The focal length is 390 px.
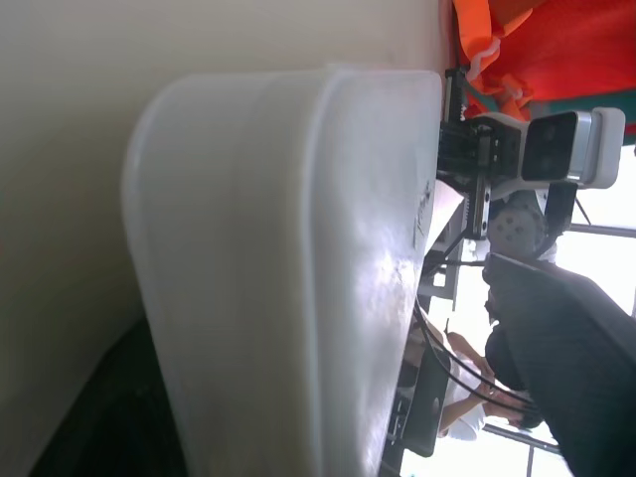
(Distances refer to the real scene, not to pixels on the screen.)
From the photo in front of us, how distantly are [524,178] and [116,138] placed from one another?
0.302 m

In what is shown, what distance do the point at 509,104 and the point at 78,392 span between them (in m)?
0.448

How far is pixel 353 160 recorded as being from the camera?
6.1 cm

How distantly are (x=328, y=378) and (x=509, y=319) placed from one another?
0.175 ft

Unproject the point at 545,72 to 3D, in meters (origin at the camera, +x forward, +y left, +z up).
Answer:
(0.391, -0.229, 0.170)

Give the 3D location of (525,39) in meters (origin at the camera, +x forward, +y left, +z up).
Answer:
(0.376, -0.201, 0.195)

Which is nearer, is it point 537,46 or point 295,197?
point 295,197

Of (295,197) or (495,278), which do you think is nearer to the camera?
(295,197)

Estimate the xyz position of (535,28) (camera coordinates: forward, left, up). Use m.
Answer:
(0.365, -0.205, 0.200)

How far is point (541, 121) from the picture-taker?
0.980 feet

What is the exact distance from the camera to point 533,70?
1.292 feet

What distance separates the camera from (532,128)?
30.2cm

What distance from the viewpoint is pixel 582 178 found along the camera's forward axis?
26.6 centimetres

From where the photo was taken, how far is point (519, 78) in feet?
1.321

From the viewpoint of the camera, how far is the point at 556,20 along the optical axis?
353 millimetres

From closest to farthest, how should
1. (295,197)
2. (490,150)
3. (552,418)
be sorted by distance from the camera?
(295,197), (552,418), (490,150)

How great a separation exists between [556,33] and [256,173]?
0.428 m

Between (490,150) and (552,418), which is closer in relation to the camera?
(552,418)

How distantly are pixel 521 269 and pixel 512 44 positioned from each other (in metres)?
0.384

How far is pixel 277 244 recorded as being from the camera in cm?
5.0

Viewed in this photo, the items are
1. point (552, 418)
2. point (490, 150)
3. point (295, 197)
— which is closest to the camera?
point (295, 197)

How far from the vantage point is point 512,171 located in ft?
0.996
